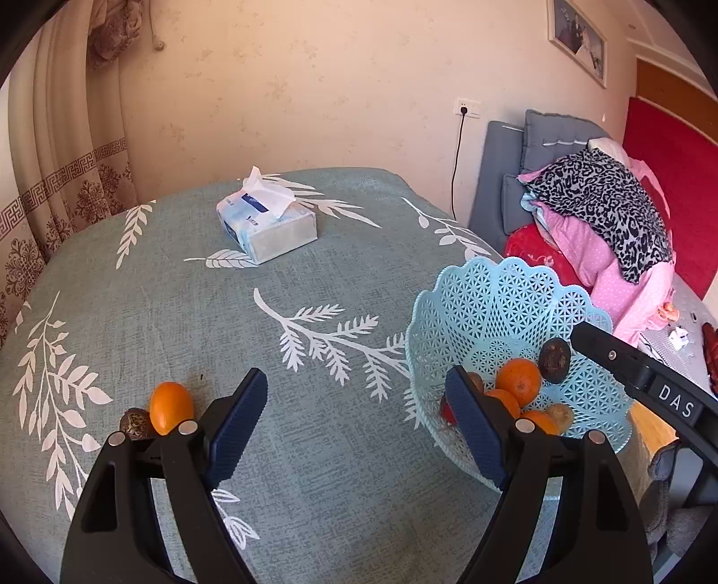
Please report the distance between the lens and the spot at (x=160, y=484).
Answer: I'd estimate 5.0 in.
Please report the distance between the lens and the spot at (x=365, y=189).
Answer: I'd estimate 18.4 in.
Please report the distance between the lens and the spot at (x=409, y=143).
Answer: I'd estimate 44.4 in.
Please report the distance between the lens and the spot at (x=338, y=395).
Answer: I'd estimate 7.9 in.
Please report the distance between the lens and the spot at (x=434, y=300).
Answer: I'd estimate 8.6 in.
Please report the distance between the lens and the spot at (x=472, y=220).
Answer: I'd estimate 59.7 in.
